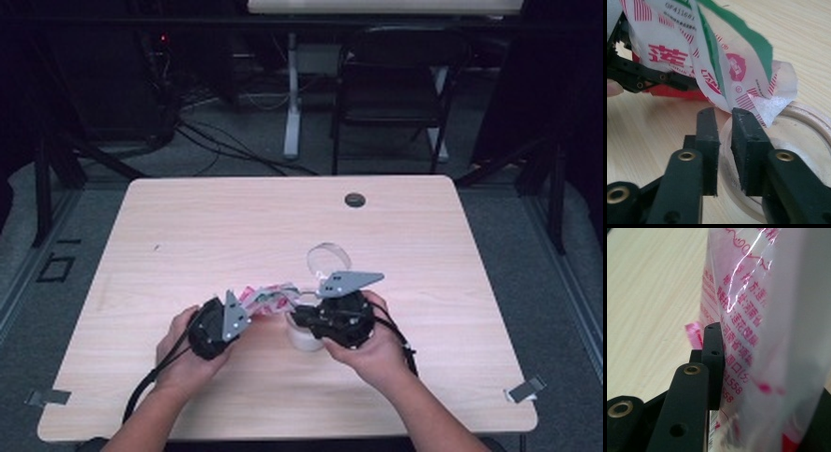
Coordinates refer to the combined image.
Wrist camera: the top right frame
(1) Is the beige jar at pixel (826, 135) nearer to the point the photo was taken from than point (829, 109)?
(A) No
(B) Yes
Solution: B
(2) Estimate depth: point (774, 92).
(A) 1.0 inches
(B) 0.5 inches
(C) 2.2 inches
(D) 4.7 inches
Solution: D
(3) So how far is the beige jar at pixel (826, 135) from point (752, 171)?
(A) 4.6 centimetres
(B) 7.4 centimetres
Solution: B
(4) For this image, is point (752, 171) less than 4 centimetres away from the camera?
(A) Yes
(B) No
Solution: B
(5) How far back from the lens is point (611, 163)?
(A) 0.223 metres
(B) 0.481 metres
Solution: A
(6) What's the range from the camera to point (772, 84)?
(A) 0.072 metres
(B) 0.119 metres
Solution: B
